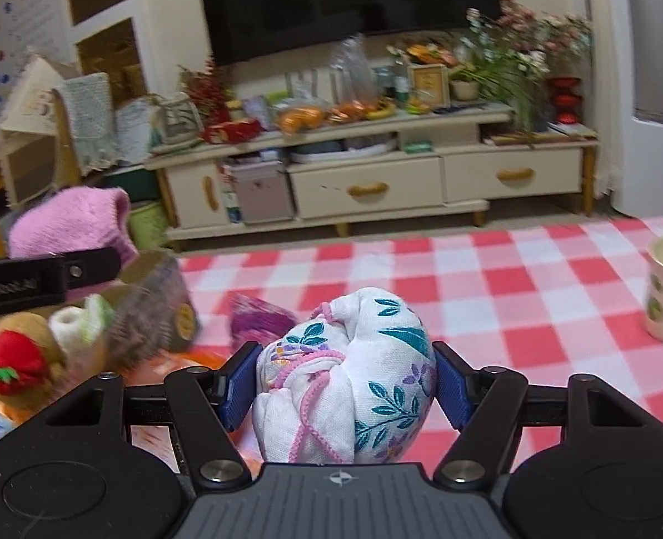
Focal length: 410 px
Q: What's the depth of the spot at pixel x=99, y=209 in this frame? In centimetres, please. Number only.
A: 19.9
Q: distance camera the strawberry plush toy
In centimetres, please. Number only.
A: 25.5
Q: Is the box near x=157, y=288 farther from the camera than the spot at pixel x=141, y=95?
A: No
Q: Work out how far the spot at pixel x=181, y=287 is from the camera's viewpoint. In centimetres, please. Number only.
A: 40.6
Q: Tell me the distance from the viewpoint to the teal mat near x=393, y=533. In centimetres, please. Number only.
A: Teal mat not found
